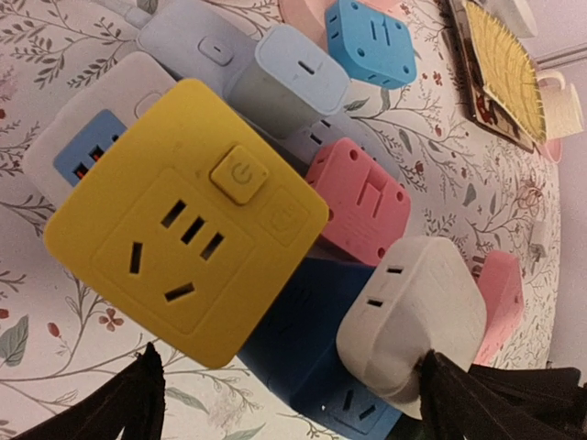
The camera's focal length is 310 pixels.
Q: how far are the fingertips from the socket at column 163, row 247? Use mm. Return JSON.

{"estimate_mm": 58}

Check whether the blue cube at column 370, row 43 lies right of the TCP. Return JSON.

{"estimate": true}

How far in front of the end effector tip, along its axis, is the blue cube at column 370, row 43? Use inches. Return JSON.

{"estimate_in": 5.3}

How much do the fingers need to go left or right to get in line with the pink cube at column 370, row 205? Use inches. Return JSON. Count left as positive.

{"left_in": -1.6}

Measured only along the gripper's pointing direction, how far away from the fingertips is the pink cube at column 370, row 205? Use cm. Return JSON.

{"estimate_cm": 8.3}

